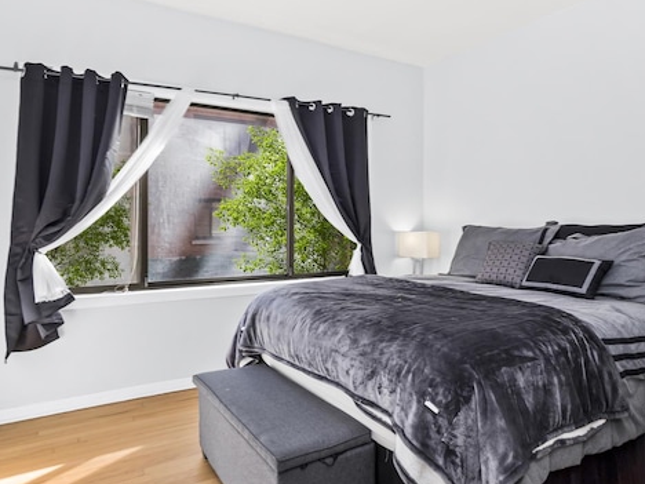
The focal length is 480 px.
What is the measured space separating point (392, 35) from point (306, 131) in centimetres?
104

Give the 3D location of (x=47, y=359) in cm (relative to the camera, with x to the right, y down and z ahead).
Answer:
(-169, 72, 290)

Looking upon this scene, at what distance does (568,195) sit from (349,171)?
1636 millimetres

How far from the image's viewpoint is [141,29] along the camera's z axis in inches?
123

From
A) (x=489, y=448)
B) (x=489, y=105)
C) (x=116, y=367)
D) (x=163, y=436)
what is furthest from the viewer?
(x=489, y=105)

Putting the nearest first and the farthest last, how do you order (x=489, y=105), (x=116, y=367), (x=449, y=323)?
(x=449, y=323) → (x=116, y=367) → (x=489, y=105)

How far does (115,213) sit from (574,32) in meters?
3.43

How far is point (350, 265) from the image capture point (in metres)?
4.14

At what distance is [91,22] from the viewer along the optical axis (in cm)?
295

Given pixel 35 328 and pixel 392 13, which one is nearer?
pixel 35 328

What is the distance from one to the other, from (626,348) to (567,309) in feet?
0.84

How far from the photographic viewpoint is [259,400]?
6.65ft

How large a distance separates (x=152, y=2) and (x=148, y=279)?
1.91 metres

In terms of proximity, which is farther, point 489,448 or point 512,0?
point 512,0

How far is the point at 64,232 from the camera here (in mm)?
2826

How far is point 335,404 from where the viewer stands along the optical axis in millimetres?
2037

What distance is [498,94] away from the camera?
3936 millimetres

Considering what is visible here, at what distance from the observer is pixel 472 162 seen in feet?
13.7

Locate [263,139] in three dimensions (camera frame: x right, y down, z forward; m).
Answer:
(-0.49, -0.85, 3.91)

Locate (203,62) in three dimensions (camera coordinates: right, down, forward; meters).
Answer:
(-0.87, -1.30, 3.38)

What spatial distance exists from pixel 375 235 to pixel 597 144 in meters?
1.83

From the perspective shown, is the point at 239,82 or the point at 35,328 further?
the point at 239,82

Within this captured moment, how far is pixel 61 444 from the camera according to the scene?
8.28 feet
